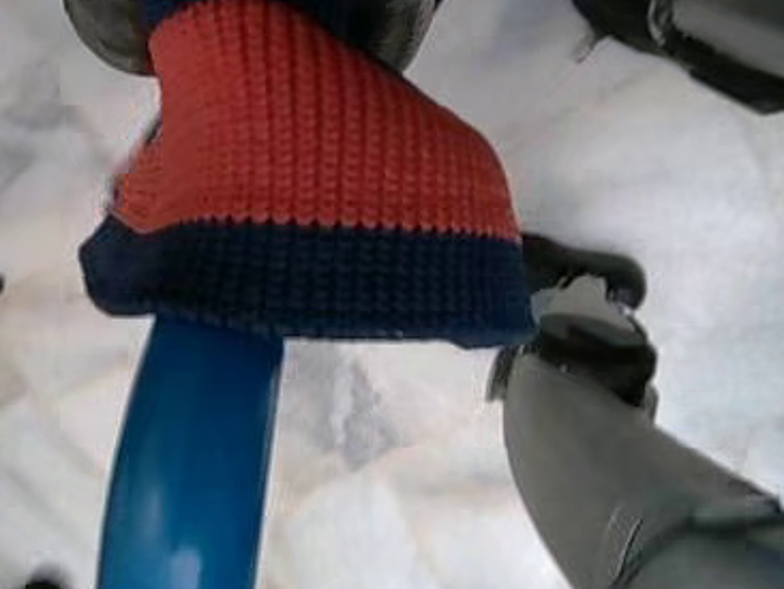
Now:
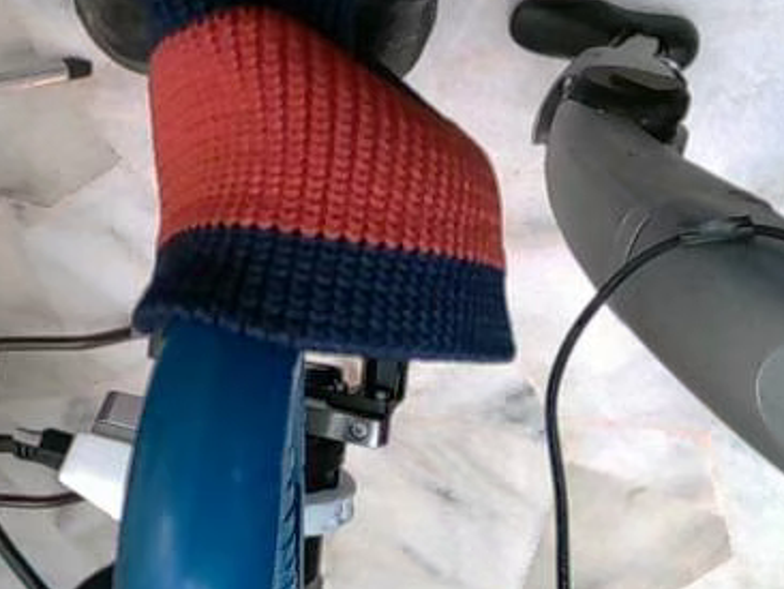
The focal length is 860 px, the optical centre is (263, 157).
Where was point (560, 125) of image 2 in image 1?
[518, 383]
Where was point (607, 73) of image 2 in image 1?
[563, 323]
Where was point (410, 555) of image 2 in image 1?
out of view
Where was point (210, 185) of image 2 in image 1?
moved
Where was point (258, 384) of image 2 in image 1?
on the gripper
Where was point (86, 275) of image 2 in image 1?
out of view
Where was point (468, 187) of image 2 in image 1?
on the gripper
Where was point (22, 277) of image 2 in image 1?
out of view
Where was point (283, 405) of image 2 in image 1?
on the gripper
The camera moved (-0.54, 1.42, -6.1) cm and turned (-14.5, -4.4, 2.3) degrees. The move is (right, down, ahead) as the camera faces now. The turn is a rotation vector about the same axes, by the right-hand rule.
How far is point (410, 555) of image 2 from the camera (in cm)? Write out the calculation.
Match in image 1: out of view, so can't triangulate
Estimated depth ~ 132.3 cm
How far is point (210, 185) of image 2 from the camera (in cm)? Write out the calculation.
Match in image 1: it moved, so can't triangulate
Estimated depth ~ 6.1 cm
